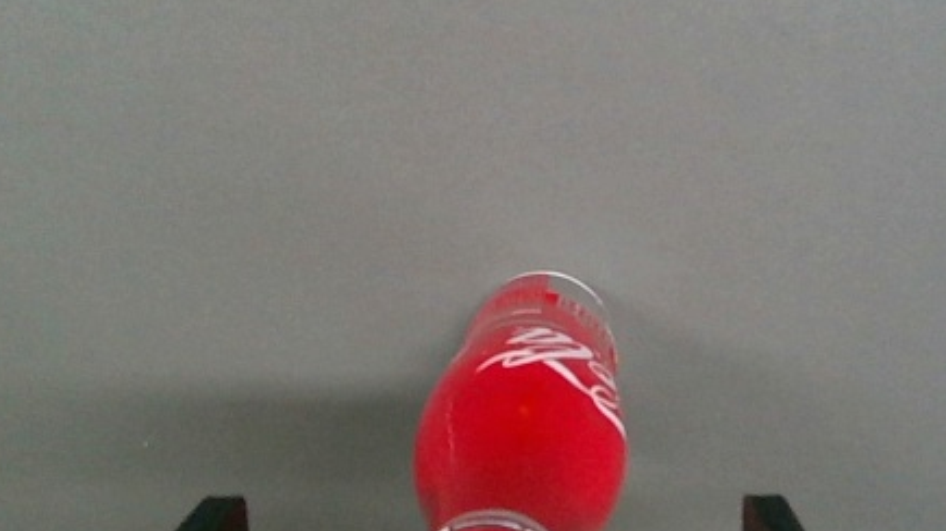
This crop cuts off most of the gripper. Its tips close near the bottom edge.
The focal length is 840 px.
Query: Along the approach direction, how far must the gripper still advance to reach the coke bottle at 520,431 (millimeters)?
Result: 19 mm
